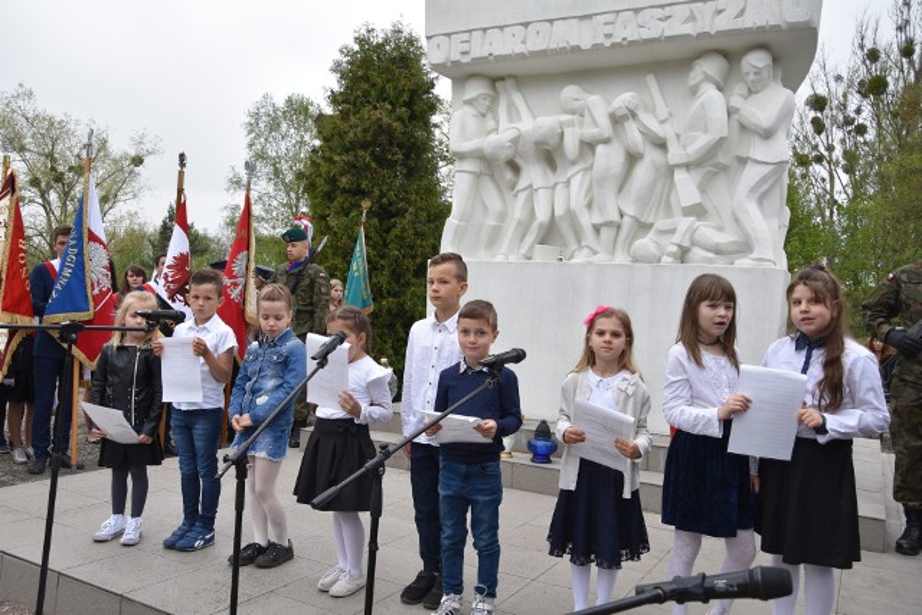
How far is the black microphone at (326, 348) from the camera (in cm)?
275.2
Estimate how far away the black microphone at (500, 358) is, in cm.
245.7
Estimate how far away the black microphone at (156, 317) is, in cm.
343.9
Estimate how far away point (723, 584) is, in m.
1.213
